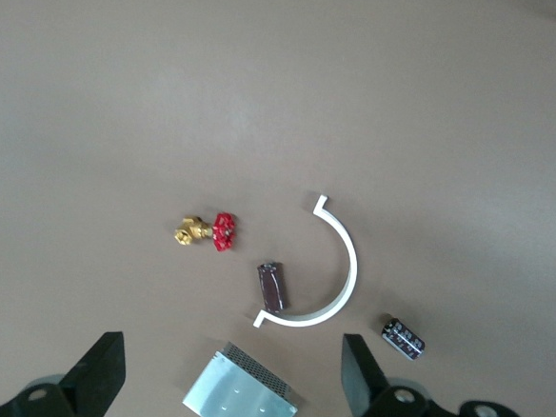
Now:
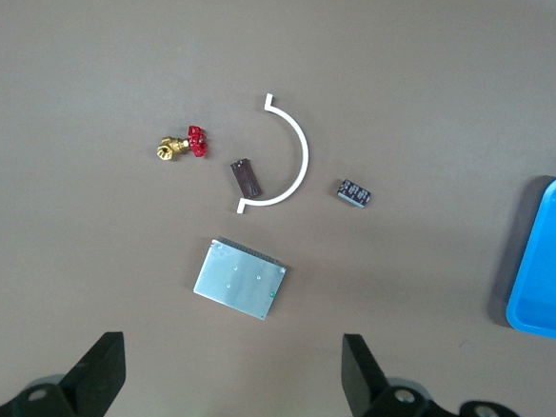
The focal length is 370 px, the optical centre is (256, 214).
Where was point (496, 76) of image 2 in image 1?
out of view
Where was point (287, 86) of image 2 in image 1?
[347, 188]
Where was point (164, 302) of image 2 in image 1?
[149, 396]
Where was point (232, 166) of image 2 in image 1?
[260, 268]
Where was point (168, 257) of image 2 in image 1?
[164, 348]
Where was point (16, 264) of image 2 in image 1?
[3, 309]
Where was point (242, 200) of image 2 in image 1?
[262, 312]
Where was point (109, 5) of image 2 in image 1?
[159, 50]
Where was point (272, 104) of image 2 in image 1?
[324, 207]
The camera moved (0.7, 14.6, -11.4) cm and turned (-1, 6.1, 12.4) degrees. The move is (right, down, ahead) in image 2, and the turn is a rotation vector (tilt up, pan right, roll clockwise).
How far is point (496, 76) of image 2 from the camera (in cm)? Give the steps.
Match in image 1: out of view, so can't triangulate
Depth ≈ 58.1 cm
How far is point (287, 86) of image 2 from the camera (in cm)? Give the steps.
Match in image 1: (347, 188)
Lens distortion: small
With the camera's turn undone = (347, 188) rotated by (1, -6.1, -12.4) degrees = (298, 168)
Parallax in y = 168 - 86 = 82 px
Pixels from centre = 168 - 214 = -46 px
Depth = (focal length × move down - pixels from centre × move ahead) / parallax = (370 × 14.6 - (-46) × (-11.4)) / 82 = (5402 - 524.4) / 82 = 4877.6 / 82 = 59.5 cm
